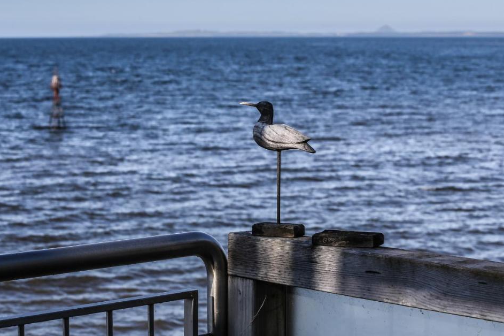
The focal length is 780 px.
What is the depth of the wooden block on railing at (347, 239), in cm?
272.5
